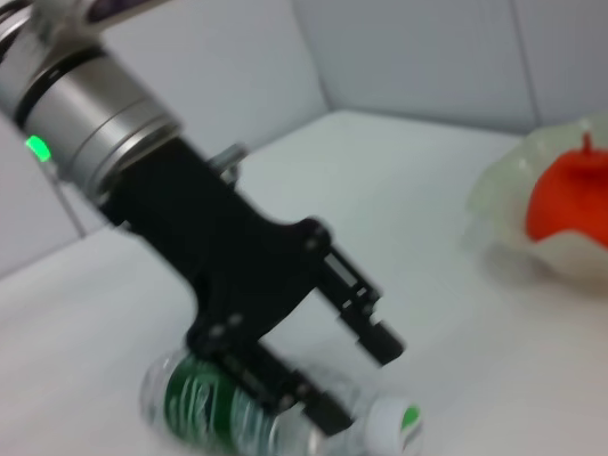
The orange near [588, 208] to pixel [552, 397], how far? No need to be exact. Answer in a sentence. The distance of the orange near [588, 208] from pixel [552, 397] is about 14 cm.
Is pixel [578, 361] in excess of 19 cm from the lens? Yes.
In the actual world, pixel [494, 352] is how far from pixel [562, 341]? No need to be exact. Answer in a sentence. Measured in 3D, the distance from pixel [494, 352] to pixel [562, 341] is 4 cm.
